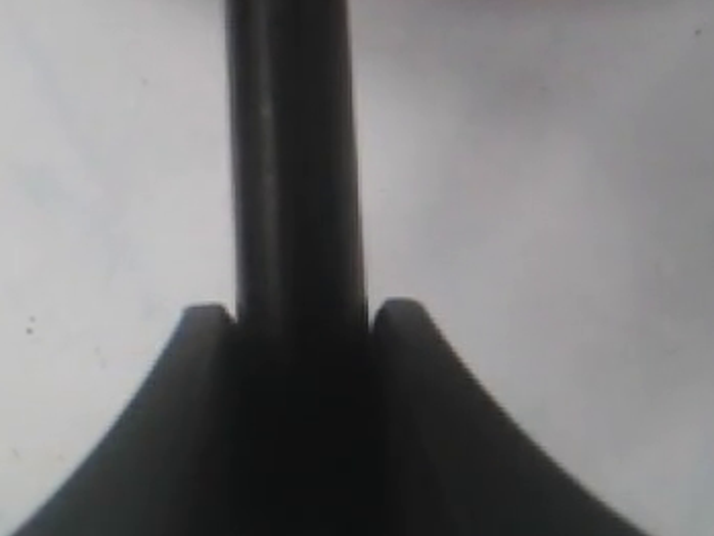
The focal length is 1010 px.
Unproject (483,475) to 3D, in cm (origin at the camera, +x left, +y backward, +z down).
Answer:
(-0.9, -7.9, 1.6)

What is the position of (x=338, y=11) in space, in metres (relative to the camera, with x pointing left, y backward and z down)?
(0.002, -0.100, -0.026)

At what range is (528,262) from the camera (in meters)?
0.167

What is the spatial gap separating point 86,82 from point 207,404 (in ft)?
0.265

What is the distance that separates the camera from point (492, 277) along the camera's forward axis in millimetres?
168

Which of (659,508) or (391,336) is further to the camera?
(659,508)

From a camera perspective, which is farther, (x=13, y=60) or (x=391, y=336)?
(x=13, y=60)

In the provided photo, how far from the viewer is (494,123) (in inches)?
6.19

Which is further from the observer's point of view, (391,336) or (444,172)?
(444,172)

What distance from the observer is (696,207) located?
0.163 meters

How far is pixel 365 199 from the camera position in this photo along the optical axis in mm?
162

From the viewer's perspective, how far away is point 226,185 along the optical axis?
160 millimetres

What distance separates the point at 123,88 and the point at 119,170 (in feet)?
0.045

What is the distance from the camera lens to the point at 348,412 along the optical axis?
10.2 cm

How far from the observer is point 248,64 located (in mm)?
100

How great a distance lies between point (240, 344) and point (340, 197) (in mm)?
18

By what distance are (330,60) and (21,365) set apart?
0.100 m

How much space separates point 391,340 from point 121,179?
7.5 centimetres

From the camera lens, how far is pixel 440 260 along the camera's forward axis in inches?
6.58

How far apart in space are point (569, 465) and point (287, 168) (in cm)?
10.4

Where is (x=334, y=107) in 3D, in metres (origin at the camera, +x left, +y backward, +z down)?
(0.002, -0.101, -0.016)
